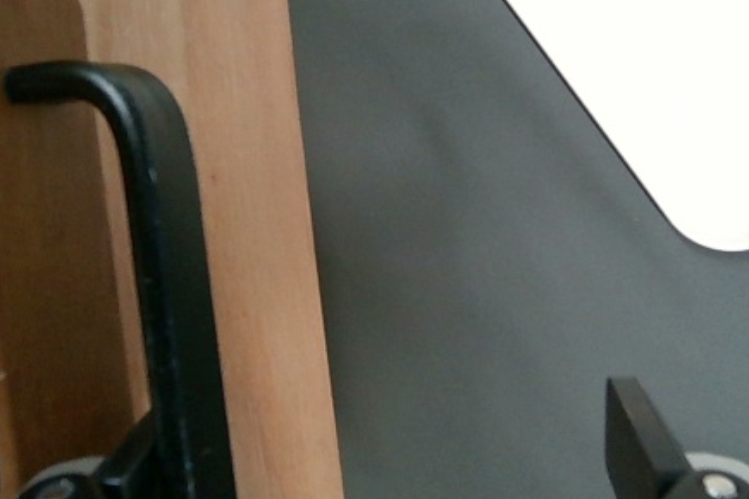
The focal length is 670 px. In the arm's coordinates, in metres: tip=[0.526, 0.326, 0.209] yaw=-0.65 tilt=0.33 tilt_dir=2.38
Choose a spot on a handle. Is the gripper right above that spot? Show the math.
Handle: pixel (164, 265)
Going straight down, the gripper lands at: (563, 220)
Offset right in the image: about -0.024 m
Offset up in the image: about 0.040 m, after correcting for the viewing angle (in raw pixels, the point is below the landing spot)
Image right, in the arm's axes = (cos(yaw), sin(yaw)) = (cos(-0.65), sin(-0.65)) = (0.796, -0.605)
Image up, in the arm's axes = (-sin(yaw), cos(yaw)) = (0.605, 0.796)
Move = offset right * image right + offset up * image up = -0.024 * (0.796, -0.605) + 0.040 * (0.605, 0.796) = (0.005, 0.046) m
Target = tip + move = (0.526, 0.326) + (0.005, 0.046) = (0.531, 0.372) m
Distance to move = sqrt(0.005^2 + 0.046^2) = 0.046 m
Lined up (within 0.02 m)? 0.046 >= 0.02, so no
